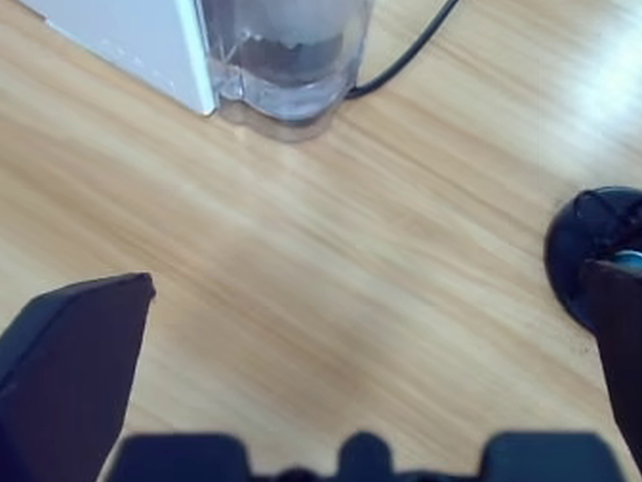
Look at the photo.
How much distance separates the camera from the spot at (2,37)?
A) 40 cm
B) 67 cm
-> A
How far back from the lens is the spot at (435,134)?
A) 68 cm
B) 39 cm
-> B
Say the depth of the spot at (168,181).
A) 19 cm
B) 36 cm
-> B
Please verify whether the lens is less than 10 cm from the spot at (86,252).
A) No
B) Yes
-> A
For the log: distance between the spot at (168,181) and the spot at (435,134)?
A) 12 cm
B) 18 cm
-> B
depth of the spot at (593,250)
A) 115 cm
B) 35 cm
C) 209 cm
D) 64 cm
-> B
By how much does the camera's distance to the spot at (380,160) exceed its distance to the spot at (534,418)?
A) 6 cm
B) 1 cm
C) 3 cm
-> A
